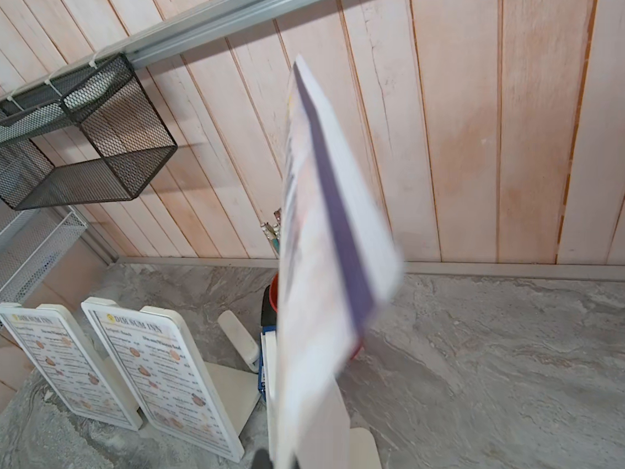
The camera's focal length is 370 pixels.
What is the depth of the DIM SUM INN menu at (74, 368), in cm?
54.9
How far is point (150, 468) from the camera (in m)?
0.521
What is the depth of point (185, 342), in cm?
37.6
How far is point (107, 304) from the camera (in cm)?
42.8
